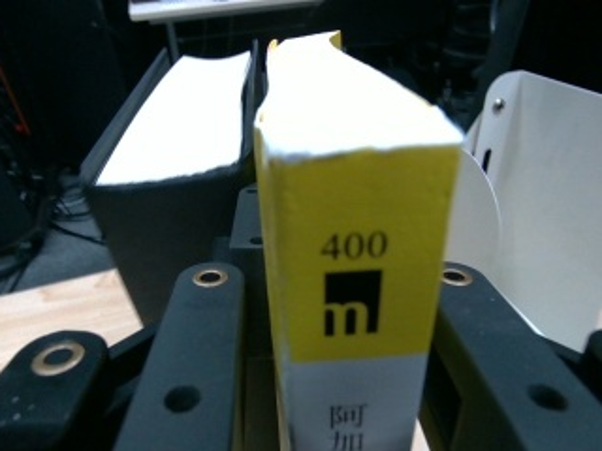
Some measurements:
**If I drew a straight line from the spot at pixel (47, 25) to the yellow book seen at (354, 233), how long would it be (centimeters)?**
Approximately 174.0 cm.

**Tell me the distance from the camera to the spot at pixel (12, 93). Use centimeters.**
Approximately 157.7 cm.

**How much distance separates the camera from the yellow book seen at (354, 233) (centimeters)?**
Approximately 4.6 cm.

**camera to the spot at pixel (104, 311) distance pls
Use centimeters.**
Approximately 34.3 cm.

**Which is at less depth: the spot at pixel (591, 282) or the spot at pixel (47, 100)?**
The spot at pixel (591, 282).

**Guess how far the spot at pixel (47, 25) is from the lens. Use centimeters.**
Approximately 137.0 cm.

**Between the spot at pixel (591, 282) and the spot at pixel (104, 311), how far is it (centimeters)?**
Approximately 36.1 cm.

